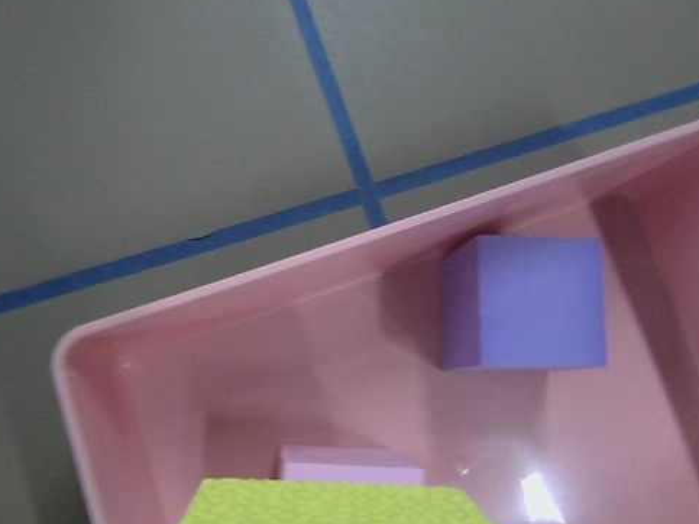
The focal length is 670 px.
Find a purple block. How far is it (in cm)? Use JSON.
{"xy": [523, 303], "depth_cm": 31.3}
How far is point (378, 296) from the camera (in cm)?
37.2
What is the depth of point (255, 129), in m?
0.388
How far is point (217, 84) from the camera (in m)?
0.391
